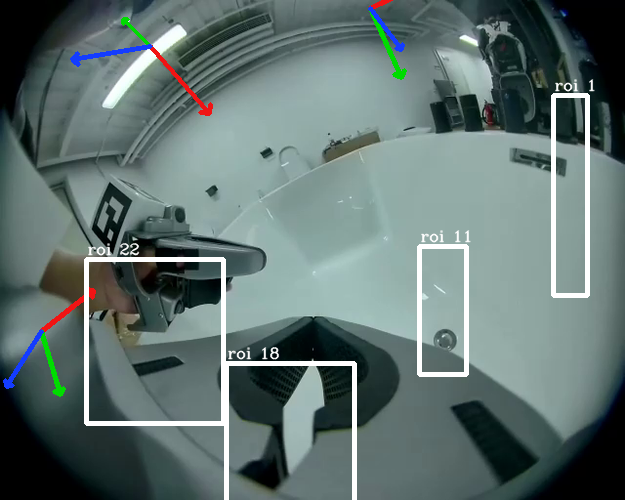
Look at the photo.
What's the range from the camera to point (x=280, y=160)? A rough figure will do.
2.1 meters
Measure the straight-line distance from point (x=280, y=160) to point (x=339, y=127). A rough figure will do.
1.2 meters
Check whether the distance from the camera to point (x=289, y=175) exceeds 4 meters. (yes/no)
No
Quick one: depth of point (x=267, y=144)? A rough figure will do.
2.1 meters
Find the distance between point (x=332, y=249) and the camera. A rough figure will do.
0.8 meters
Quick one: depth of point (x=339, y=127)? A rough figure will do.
2.1 meters
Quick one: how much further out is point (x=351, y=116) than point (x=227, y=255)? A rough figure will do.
1.9 meters
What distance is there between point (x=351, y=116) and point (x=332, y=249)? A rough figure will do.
2.6 meters
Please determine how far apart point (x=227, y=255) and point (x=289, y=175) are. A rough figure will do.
2.3 meters
